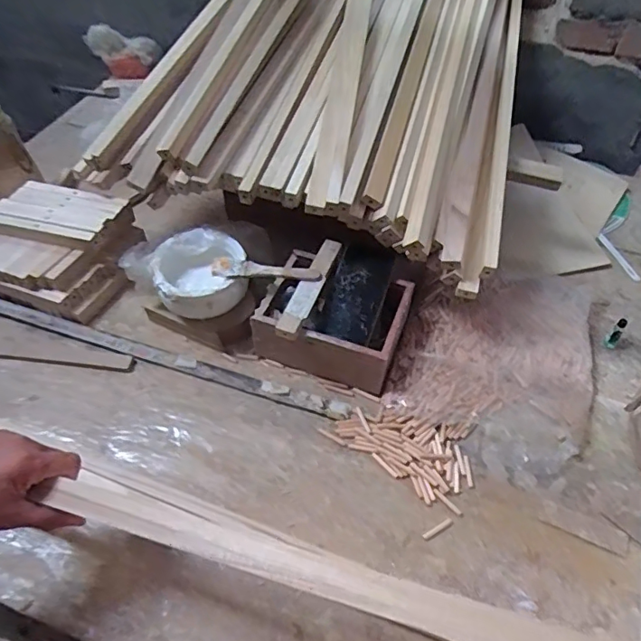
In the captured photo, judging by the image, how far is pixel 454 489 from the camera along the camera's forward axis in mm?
604

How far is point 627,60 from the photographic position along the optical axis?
91.9 centimetres

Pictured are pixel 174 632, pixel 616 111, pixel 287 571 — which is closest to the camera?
pixel 287 571

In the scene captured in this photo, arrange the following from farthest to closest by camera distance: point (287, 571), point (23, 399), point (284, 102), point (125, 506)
point (284, 102), point (23, 399), point (125, 506), point (287, 571)

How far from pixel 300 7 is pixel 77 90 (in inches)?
25.78

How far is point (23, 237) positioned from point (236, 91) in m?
0.375

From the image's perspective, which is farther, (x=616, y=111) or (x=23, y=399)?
(x=616, y=111)

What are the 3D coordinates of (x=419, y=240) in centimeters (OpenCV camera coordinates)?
(12.1, -9.8, 61.7)

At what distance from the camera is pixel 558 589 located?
0.544 m

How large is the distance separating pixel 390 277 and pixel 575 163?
1.918 feet

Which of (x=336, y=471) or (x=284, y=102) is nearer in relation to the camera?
(x=336, y=471)

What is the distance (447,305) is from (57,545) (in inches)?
23.21

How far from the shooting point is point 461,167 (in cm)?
70.8

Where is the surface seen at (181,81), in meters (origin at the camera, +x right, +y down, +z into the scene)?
(-0.201, -0.345, 0.739)

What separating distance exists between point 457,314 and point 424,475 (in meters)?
0.247

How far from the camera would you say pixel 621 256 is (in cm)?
86.1

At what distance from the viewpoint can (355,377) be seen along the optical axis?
678 mm

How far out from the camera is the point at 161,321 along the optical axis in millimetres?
732

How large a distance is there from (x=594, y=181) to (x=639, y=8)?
0.284 meters

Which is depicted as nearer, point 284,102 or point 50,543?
point 50,543

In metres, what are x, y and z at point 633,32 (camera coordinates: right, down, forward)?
(0.548, -0.505, 0.886)

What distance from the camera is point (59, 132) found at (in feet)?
3.513

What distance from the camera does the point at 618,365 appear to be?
0.736 metres
